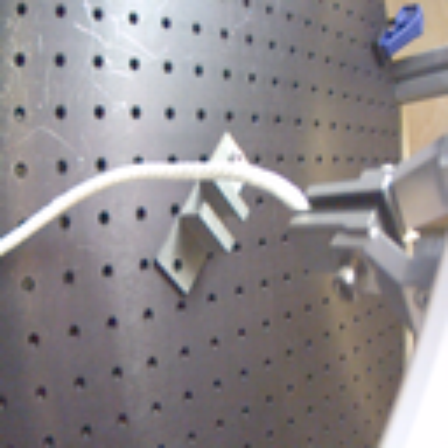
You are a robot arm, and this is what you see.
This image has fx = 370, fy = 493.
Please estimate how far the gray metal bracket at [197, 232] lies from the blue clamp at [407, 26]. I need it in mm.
Around 331 mm.
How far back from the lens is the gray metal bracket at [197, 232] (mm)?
Around 243 mm.
